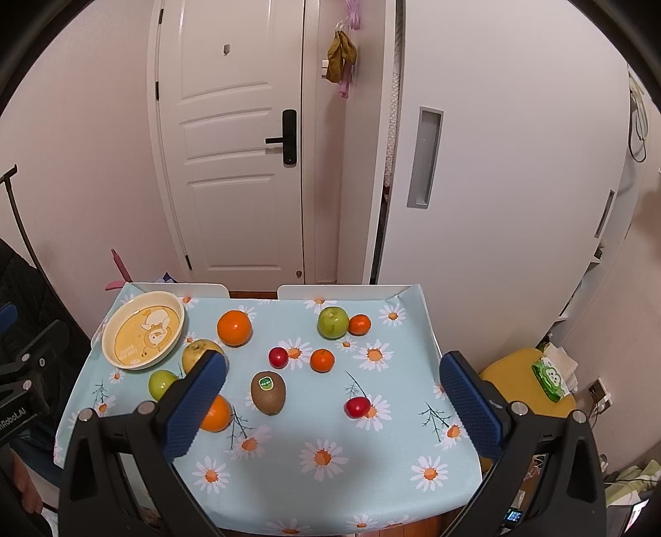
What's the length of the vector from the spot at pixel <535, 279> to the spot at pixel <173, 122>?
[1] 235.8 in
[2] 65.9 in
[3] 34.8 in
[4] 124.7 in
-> [2]
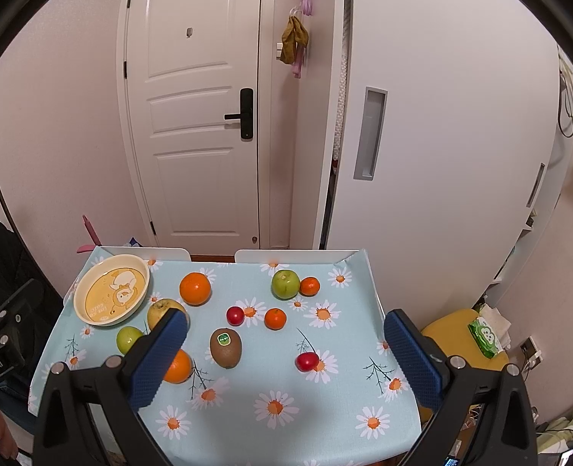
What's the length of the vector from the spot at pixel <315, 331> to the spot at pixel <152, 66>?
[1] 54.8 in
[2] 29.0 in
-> [1]
